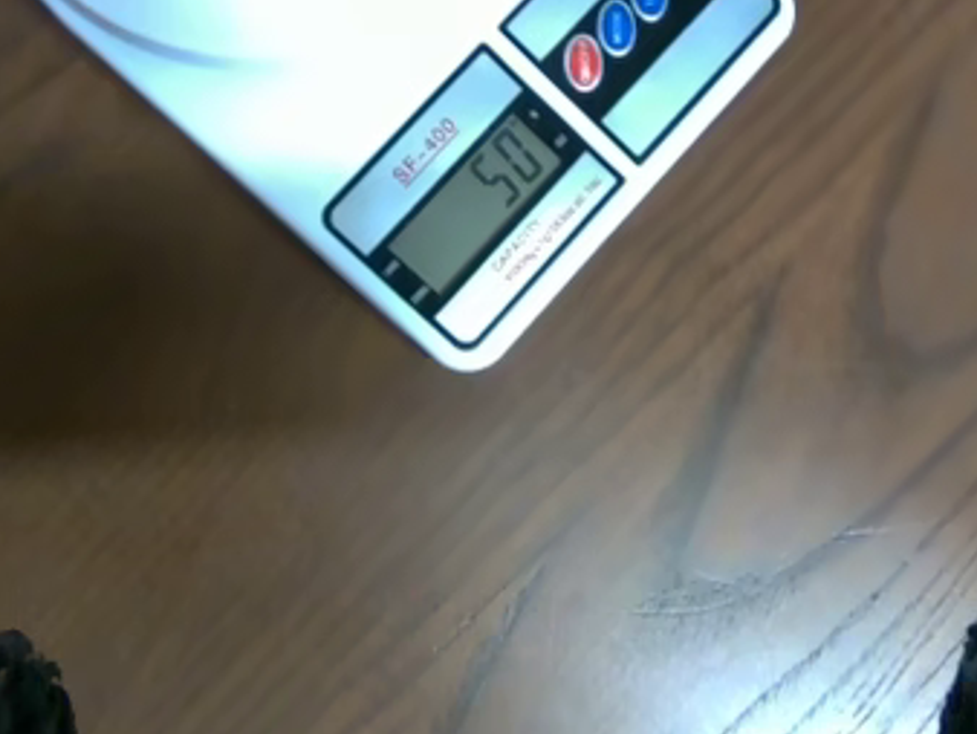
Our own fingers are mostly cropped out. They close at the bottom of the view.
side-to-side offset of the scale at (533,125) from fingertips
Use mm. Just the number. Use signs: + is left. -6
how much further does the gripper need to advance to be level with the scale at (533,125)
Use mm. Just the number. 197
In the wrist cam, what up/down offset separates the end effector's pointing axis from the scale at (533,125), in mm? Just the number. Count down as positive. -18
